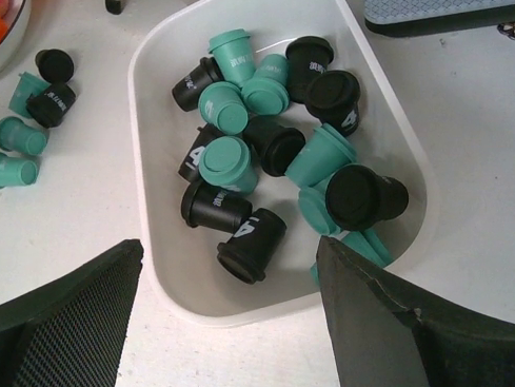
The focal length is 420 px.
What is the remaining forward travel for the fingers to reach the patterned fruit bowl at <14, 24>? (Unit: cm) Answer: 36.5 cm forward.
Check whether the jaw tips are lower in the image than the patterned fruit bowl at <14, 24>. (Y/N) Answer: Y.
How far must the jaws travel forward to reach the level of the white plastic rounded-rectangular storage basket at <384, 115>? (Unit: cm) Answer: 10.7 cm forward.
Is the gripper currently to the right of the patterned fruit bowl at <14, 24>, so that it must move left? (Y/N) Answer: Y
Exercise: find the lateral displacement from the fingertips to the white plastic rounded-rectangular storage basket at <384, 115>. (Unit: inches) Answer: My estimate is 3.7 in to the right.
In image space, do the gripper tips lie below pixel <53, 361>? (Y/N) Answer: N.
